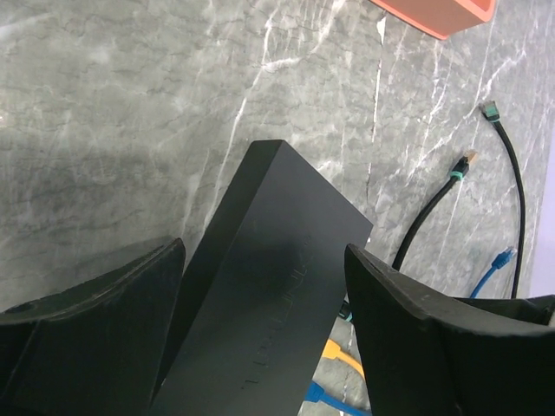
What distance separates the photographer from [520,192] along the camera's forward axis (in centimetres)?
53.6

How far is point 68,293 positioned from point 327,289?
145 mm

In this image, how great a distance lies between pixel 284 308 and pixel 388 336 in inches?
3.79

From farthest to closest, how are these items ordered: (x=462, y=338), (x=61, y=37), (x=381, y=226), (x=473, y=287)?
(x=473, y=287) > (x=381, y=226) > (x=61, y=37) > (x=462, y=338)

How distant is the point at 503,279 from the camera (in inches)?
21.10

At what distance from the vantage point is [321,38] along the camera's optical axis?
0.693 feet

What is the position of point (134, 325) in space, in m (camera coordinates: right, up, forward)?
(-0.042, -0.034, 0.100)

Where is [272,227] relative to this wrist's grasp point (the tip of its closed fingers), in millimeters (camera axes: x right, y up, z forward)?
(4, 9, 19)

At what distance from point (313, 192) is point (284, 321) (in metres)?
0.071

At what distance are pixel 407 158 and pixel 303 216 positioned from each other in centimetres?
15.9

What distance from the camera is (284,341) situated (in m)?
0.183

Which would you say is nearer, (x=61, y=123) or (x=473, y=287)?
(x=61, y=123)

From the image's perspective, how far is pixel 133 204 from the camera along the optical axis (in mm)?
148

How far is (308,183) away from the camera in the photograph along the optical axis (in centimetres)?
18.1

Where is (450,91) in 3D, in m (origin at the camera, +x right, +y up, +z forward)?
(0.174, 0.119, 0.336)

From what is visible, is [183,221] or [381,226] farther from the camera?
[381,226]

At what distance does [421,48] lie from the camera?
0.952 ft

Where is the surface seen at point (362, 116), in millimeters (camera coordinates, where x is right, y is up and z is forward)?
(62, 68, 247)

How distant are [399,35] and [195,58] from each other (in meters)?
0.185

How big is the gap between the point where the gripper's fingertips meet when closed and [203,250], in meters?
0.034

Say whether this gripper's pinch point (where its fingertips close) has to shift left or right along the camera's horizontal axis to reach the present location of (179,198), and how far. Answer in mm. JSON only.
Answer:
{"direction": "left", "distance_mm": 40}

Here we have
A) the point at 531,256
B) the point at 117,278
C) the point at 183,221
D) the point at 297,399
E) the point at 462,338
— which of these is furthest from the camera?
the point at 531,256

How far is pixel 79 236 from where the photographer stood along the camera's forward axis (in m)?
0.135

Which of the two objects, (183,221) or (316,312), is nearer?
(183,221)

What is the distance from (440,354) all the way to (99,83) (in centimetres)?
14.6

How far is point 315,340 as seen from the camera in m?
0.201

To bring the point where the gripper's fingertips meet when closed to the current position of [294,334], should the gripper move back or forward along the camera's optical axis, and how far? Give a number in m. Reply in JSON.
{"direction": "forward", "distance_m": 0.039}
